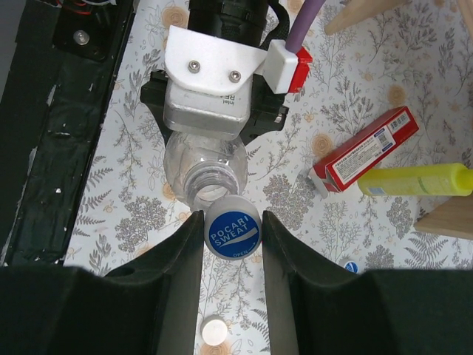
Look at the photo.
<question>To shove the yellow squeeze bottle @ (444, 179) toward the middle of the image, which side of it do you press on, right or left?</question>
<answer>right</answer>
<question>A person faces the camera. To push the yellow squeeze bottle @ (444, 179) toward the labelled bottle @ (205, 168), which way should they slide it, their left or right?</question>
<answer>right</answer>
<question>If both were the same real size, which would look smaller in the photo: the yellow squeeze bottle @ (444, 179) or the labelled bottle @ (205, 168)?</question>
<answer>the yellow squeeze bottle</answer>
